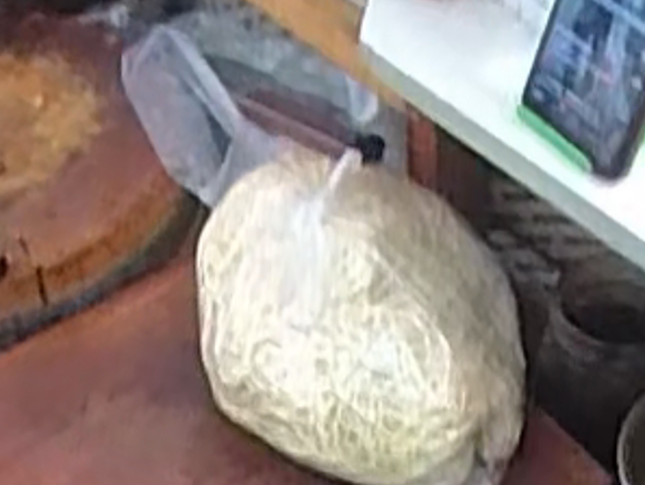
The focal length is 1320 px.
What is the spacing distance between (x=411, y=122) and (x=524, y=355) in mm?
171

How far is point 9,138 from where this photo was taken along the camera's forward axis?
928 mm

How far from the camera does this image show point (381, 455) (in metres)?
0.711

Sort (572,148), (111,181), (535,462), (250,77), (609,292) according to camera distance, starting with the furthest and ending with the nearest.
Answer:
1. (250,77)
2. (111,181)
3. (609,292)
4. (535,462)
5. (572,148)

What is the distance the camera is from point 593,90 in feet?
2.030

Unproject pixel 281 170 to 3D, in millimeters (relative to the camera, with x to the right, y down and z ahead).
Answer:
(-25, -44, 817)

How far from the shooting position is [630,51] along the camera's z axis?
59.7 cm

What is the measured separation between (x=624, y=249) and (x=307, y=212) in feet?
0.699

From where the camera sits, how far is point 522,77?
2.238 feet

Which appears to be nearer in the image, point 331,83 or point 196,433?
point 196,433

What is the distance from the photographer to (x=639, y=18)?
0.596 metres

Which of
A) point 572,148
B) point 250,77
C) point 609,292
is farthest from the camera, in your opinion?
point 250,77

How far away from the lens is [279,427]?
2.383 feet

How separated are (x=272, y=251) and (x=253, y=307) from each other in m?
0.034

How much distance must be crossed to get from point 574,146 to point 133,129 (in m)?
0.367

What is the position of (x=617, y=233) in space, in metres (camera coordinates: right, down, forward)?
(0.137, -0.004, 0.602)

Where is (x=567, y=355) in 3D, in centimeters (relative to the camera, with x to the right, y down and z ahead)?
(13.9, 6.4, 74.0)

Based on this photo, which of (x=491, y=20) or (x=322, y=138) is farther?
(x=322, y=138)

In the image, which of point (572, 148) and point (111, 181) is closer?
point (572, 148)

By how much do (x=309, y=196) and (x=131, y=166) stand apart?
185 mm

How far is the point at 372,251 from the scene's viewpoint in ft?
2.432

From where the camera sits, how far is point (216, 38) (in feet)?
3.458

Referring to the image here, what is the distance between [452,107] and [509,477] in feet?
0.689
